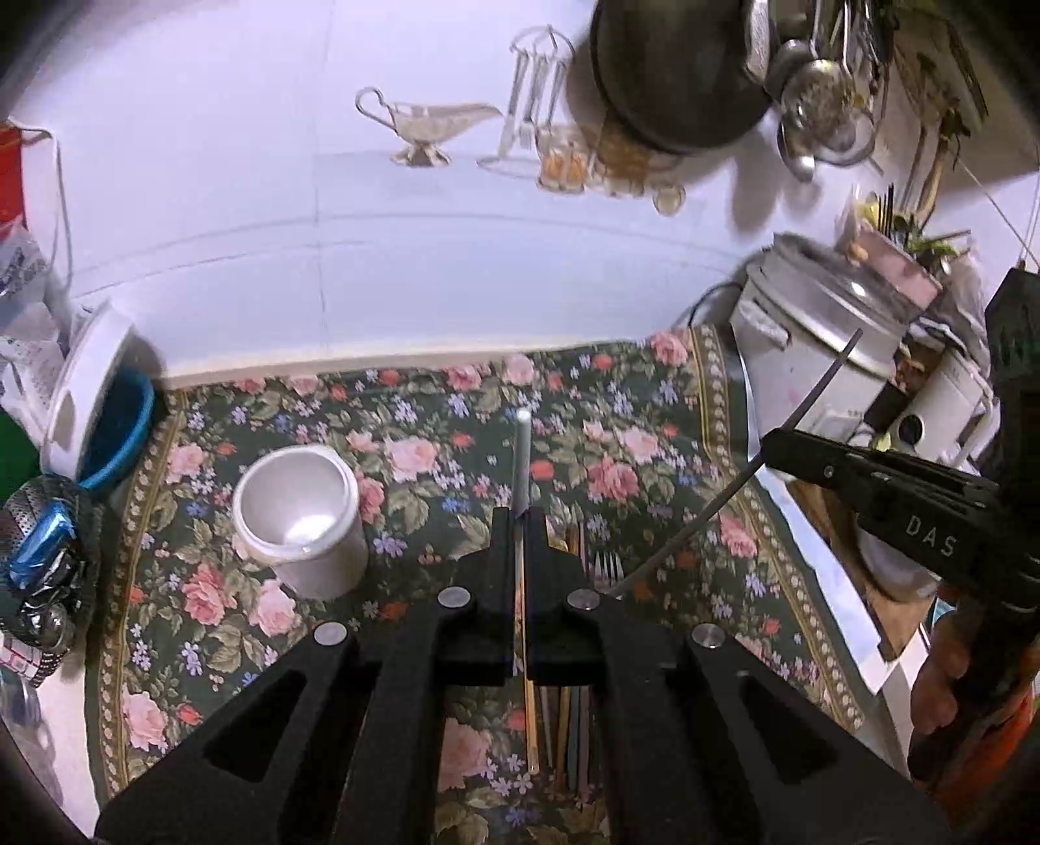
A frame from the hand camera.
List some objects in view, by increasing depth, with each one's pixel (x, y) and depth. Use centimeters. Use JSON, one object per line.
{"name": "white cup", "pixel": [296, 509], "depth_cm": 26.6}
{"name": "metal ladle", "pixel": [796, 150], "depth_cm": 30.9}
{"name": "metal fork", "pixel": [607, 571], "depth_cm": 32.6}
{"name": "white rice cooker", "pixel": [801, 301], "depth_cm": 36.2}

